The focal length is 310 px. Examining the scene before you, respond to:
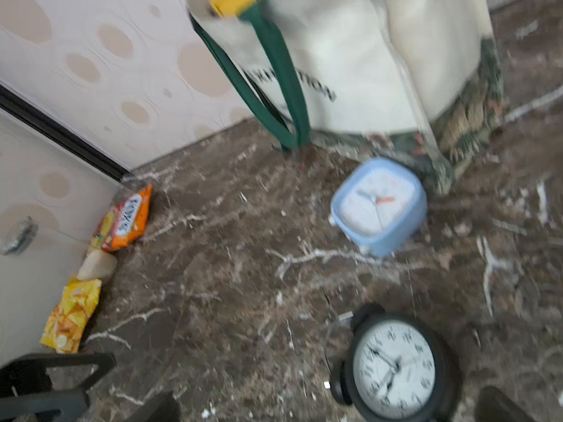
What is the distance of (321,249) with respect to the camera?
37.5 centimetres

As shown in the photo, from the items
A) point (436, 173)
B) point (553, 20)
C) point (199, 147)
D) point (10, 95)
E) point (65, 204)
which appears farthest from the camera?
point (65, 204)

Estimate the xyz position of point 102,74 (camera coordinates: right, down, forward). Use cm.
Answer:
(-34.9, -25.2, 68.9)

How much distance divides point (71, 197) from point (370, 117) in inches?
32.51

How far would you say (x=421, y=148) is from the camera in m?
0.279

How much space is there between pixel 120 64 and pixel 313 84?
525 mm

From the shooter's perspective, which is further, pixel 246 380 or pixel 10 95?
pixel 10 95

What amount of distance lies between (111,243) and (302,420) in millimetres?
529

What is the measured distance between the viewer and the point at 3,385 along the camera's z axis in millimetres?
298

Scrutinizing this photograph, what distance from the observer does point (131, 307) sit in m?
0.554

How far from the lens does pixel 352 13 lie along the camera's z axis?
0.680 ft

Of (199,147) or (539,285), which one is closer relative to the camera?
(539,285)

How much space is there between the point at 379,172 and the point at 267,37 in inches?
7.02

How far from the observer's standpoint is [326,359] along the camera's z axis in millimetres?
301

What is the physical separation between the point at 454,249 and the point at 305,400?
204 millimetres

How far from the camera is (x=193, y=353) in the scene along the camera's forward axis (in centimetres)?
41.6

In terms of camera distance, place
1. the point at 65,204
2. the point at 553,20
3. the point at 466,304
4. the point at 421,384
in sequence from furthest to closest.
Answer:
the point at 65,204 → the point at 553,20 → the point at 466,304 → the point at 421,384

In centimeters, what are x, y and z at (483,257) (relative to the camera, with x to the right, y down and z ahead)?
(18.9, 4.0, 25.7)

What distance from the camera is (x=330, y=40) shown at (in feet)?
0.766

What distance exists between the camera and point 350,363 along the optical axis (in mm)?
238

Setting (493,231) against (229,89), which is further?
(229,89)

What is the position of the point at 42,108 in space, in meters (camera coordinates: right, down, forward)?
(-0.528, -0.211, 0.792)

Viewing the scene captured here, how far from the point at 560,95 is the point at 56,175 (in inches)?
39.06
